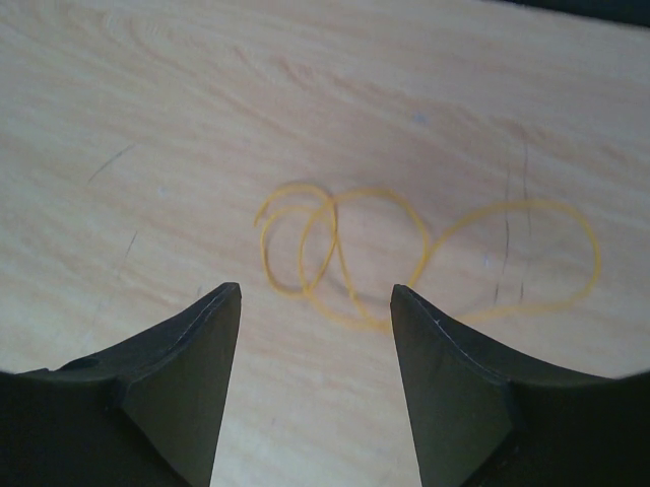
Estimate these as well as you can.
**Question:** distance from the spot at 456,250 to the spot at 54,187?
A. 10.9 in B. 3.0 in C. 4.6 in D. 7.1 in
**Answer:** A.

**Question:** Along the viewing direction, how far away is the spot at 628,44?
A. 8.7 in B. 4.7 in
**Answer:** A.

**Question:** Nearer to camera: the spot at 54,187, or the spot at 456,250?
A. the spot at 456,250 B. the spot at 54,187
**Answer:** A.

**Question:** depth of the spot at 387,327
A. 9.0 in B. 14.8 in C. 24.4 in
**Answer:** A.

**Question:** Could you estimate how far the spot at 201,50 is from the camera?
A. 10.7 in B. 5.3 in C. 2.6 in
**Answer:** A.

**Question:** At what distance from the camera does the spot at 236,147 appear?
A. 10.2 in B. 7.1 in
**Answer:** A.

